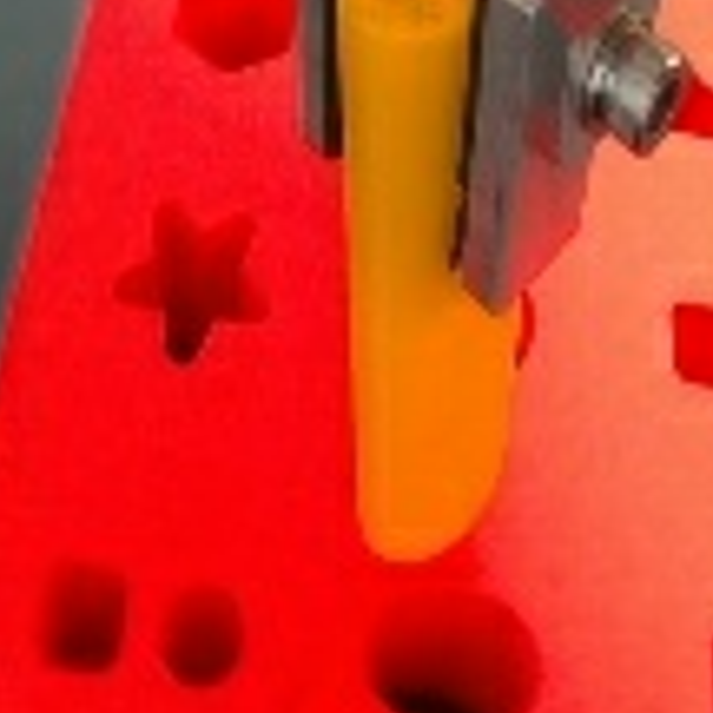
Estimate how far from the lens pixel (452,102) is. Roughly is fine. Roughly 13 cm.
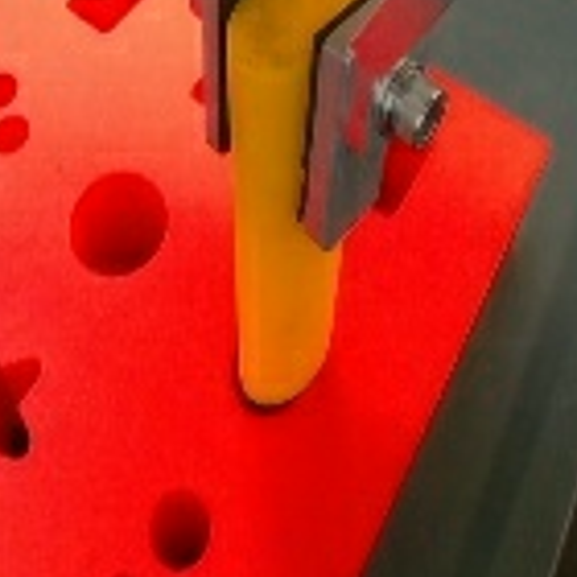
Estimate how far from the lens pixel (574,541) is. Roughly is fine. Roughly 24 cm.
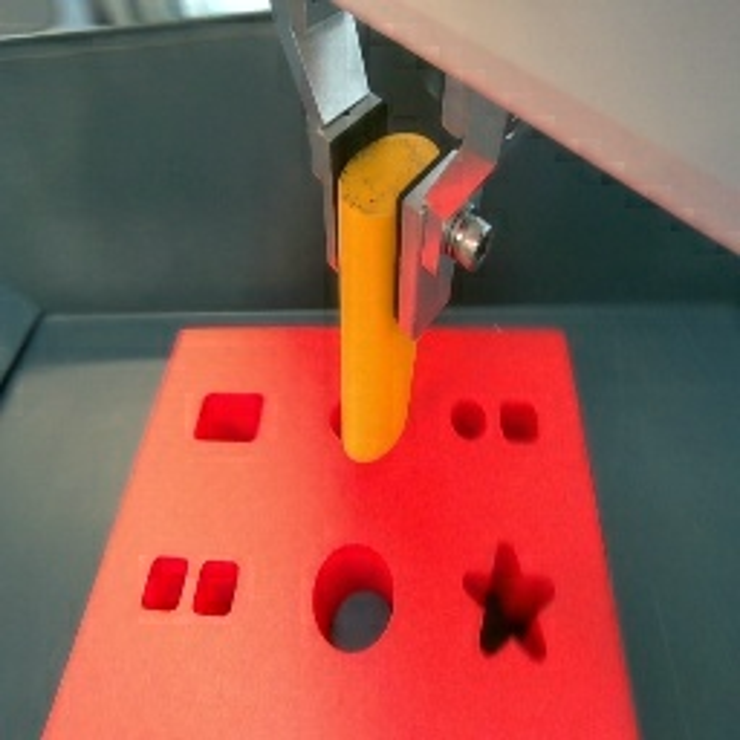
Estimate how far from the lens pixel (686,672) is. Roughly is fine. Roughly 21 cm.
